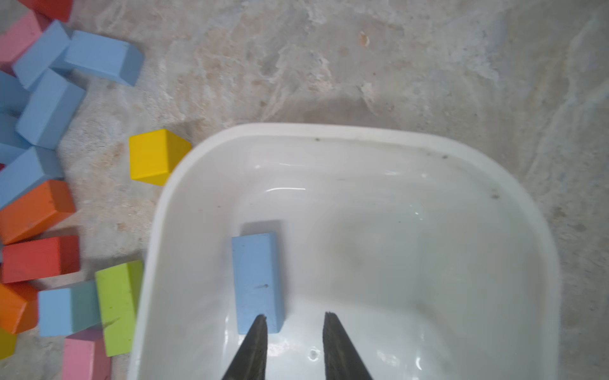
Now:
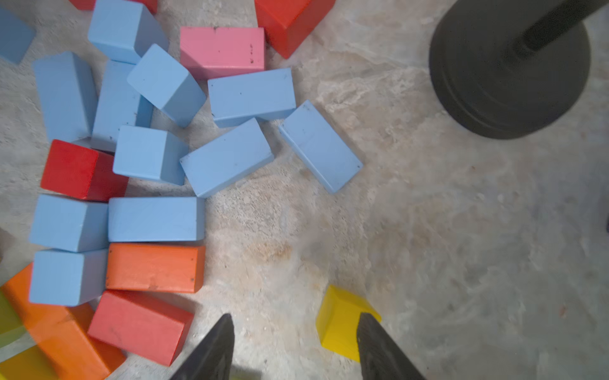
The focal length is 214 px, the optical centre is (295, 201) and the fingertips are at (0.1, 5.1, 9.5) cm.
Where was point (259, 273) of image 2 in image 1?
[109, 177]
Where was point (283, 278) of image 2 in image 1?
[127, 169]
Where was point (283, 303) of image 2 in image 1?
[134, 187]
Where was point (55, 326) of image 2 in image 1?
out of view
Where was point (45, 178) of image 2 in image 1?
out of view
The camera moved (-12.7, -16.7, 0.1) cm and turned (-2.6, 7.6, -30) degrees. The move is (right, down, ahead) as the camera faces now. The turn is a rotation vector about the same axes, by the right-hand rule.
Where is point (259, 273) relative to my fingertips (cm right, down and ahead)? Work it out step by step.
In image 1: (109, 177)
Lens distortion: small
Corrected for the turn = (109, 177) rotated by (2.6, -7.6, 30) degrees = (97, 52)
Disparity in y = 52 - 273 = -221 px
Pixels from centre = 52 - 201 = -149 px
Depth = (focal length × move down - pixels from centre × move ahead) / disparity = (214 × (-16.7) - (-149) × 0.1) / (-221) = (-3573.8 - (-14.9)) / (-221) = -3558.9 / (-221) = 16.1 cm
Right of the camera ≈ -2.7 cm
Down from the camera ≈ 5.1 cm
Offset = (right, down, depth) - fingertips = (-2.7, 5.1, 16.1) - (0.1, 5.1, 9.5) = (-2.8, 0.0, 6.6) cm
Between the fingers? no
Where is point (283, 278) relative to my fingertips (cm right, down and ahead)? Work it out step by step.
In image 1: (127, 169)
Lens distortion: small
Corrected for the turn = (127, 169) rotated by (2.6, -7.6, 30) degrees = (122, 56)
Disparity in y = 56 - 278 = -222 px
Pixels from centre = 56 - 201 = -145 px
Depth = (focal length × move down - pixels from centre × move ahead) / disparity = (214 × (-16.7) - (-145) × 0.1) / (-222) = (-3573.8 - (-14.5)) / (-222) = -3559.3 / (-222) = 16.0 cm
Right of the camera ≈ -0.9 cm
Down from the camera ≈ 5.4 cm
Offset = (right, down, depth) - fingertips = (-0.9, 5.4, 16.0) - (0.1, 5.1, 9.5) = (-1.0, 0.3, 6.5) cm
Between the fingers? no
